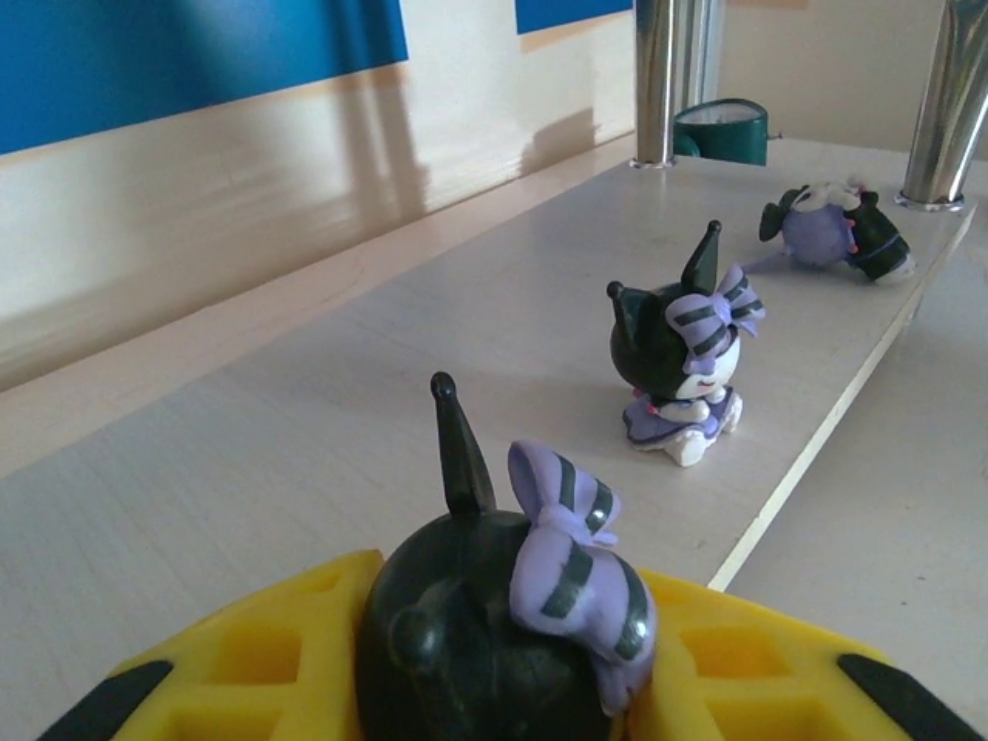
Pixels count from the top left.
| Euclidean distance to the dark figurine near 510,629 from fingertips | 34mm. |
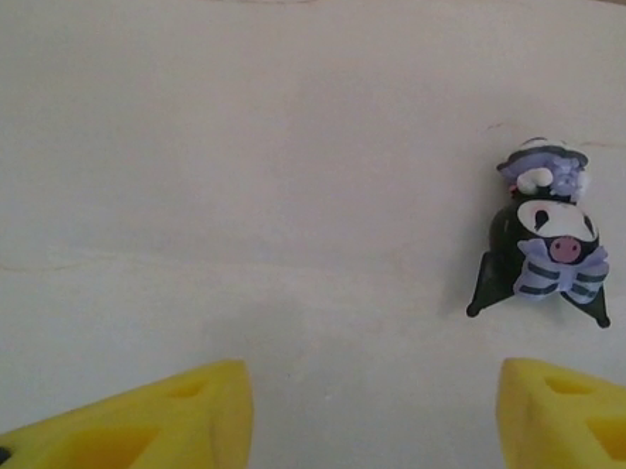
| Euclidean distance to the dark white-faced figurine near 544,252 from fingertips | 103mm. |
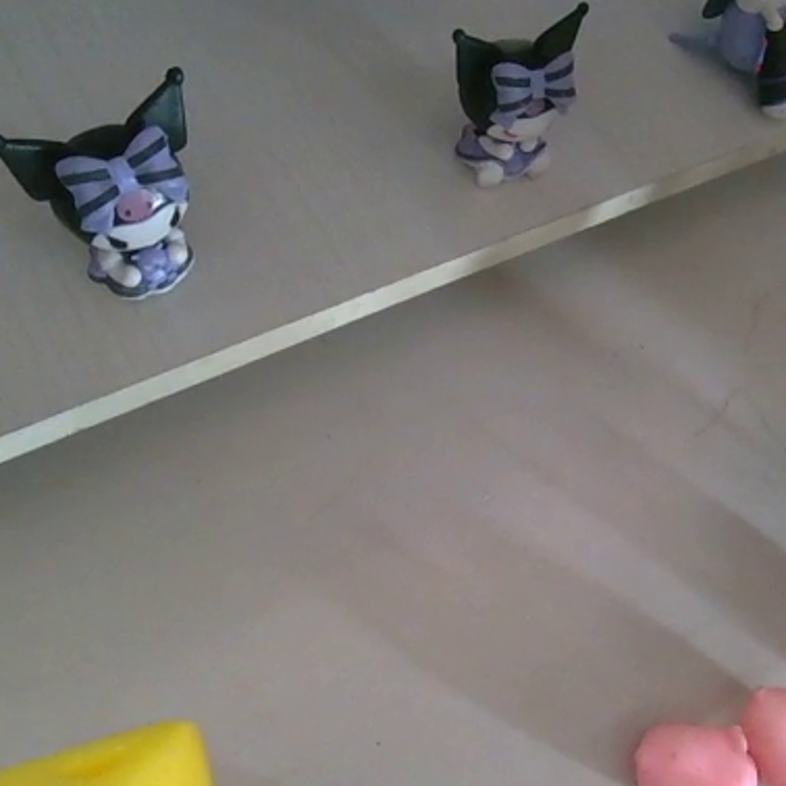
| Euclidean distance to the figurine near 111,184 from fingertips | 192mm. |
